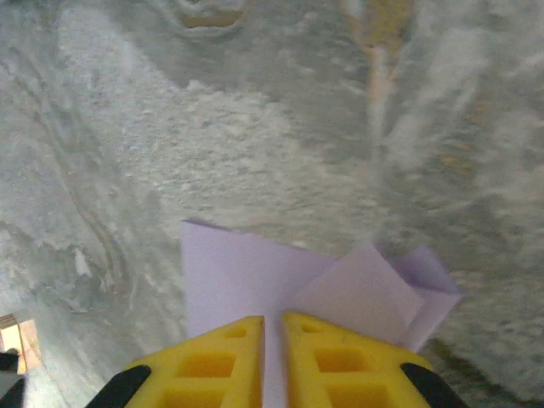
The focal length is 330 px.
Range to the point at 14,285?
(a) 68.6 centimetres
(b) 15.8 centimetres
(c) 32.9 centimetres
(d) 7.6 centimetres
(c)
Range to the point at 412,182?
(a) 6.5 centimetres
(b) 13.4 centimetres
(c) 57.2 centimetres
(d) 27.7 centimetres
(a)
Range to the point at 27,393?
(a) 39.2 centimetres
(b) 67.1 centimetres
(a)
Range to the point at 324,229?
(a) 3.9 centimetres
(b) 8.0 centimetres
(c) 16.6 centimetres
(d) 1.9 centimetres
(b)
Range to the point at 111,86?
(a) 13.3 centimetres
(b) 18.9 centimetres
(a)
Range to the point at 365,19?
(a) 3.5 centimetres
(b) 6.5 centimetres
(b)
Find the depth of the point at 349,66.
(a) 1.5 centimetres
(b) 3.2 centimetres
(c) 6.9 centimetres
(c)
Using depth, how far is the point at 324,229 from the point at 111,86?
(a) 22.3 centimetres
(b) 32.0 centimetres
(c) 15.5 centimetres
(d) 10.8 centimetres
(d)
